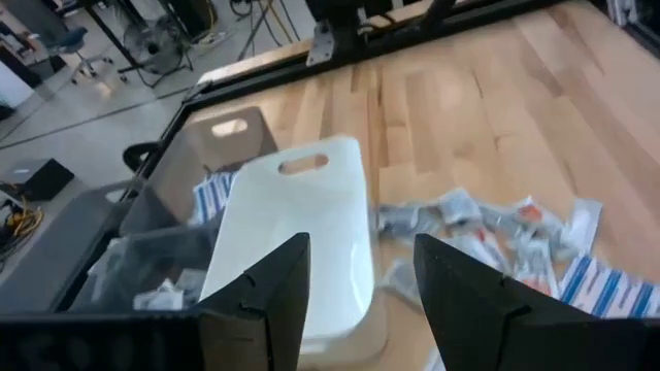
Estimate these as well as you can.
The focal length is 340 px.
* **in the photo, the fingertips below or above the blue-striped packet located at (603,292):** above
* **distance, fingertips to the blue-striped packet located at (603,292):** 10.2 inches
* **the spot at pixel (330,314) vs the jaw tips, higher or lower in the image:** lower
